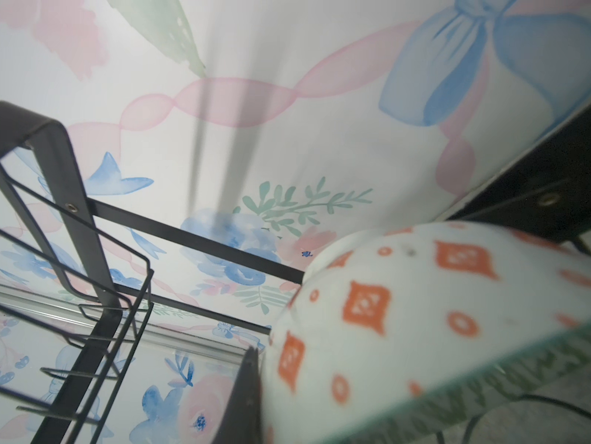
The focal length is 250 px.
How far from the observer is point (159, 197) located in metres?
0.26

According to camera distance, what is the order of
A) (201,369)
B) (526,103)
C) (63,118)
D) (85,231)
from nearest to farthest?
1. (85,231)
2. (526,103)
3. (63,118)
4. (201,369)

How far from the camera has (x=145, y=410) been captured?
1.633 feet

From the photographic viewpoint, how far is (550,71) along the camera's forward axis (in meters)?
0.16

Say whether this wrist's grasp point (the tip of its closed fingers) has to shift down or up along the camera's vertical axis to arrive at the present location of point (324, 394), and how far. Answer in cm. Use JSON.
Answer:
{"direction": "up", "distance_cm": 1.6}

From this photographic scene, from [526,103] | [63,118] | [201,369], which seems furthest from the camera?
[201,369]

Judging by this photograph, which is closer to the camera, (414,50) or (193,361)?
(414,50)

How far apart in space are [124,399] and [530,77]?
29.25 inches

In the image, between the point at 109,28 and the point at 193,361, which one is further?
the point at 193,361

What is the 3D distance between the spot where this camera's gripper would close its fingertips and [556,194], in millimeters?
121

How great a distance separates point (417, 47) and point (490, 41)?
37 millimetres

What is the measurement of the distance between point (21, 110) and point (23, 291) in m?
0.68

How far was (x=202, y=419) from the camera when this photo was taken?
535 mm

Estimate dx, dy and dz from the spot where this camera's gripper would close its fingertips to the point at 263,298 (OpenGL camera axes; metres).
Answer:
(-0.043, -0.068, -0.313)

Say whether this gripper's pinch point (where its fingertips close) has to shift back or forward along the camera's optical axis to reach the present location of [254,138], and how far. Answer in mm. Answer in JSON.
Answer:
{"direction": "forward", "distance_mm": 110}

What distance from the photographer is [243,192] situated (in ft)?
0.80

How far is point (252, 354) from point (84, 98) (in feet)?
0.77

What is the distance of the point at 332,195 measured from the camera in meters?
0.24

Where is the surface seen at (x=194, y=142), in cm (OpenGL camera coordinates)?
(-9.0, 6.5, -20.9)

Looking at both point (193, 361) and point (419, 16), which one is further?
point (193, 361)

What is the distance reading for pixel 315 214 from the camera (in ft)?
0.85

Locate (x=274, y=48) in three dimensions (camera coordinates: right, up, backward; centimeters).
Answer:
(-1.4, 10.3, -15.8)

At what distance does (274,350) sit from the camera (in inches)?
2.85

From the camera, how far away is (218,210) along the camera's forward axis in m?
0.27

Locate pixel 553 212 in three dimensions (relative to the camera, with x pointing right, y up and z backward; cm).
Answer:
(9.6, 0.4, -10.7)

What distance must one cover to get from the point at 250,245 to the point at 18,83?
0.25 metres
